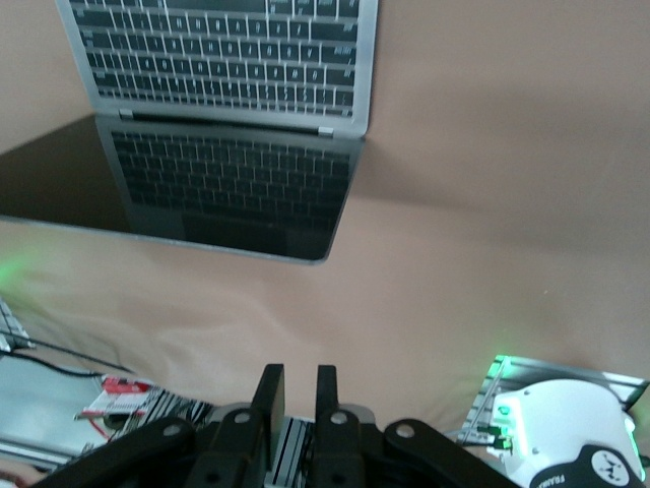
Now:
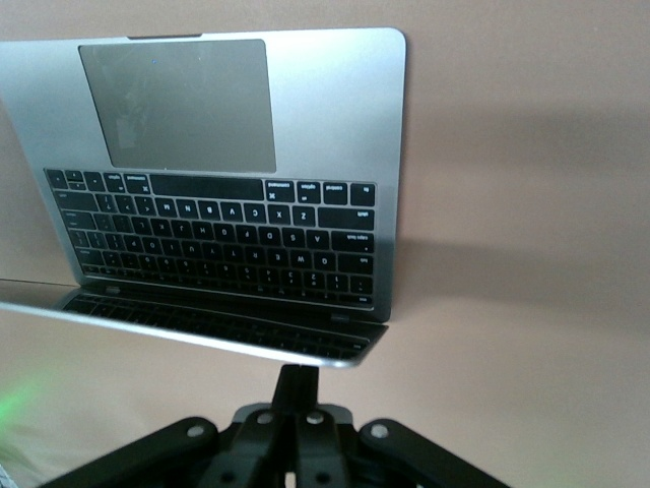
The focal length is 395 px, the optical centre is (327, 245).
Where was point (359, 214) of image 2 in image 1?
[344, 28]
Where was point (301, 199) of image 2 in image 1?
[297, 11]
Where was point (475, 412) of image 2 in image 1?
[432, 223]
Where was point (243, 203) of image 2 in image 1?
[247, 17]
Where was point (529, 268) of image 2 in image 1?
[479, 81]
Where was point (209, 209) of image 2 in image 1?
[217, 24]
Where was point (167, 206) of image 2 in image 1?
[179, 22]
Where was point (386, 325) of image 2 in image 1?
[364, 139]
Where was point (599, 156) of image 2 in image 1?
out of view
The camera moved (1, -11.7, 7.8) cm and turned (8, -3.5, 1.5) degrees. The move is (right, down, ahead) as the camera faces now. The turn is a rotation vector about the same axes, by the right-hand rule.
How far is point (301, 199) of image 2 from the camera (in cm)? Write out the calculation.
In image 1: (297, 11)
Lens distortion: small
Corrected for the turn = (297, 11) rotated by (-8, 3.5, -1.5) degrees = (317, 81)
Parallax in y = 81 − 199 = -118 px
Pixels from centre = 81 − 245 = -164 px
Depth = (focal length × move down − pixels from centre × move ahead) / parallax = (395 × (-11.7) − (-164) × 7.8) / (-118) = (-4621.5 − (-1279.2)) / (-118) = -3342.3 / (-118) = 28.3 cm
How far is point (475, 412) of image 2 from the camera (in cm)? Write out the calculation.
In image 1: (432, 223)
Lens distortion: small
Corrected for the turn = (432, 223) rotated by (-8, 3.5, -1.5) degrees = (459, 275)
Parallax in y = 275 − 412 = -137 px
Pixels from centre = 275 − 245 = 30 px
Depth = (focal length × move down − pixels from centre × move ahead) / parallax = (395 × (-11.7) − 30 × 7.8) / (-137) = (-4621.5 − 234) / (-137) = -4855.5 / (-137) = 35.4 cm
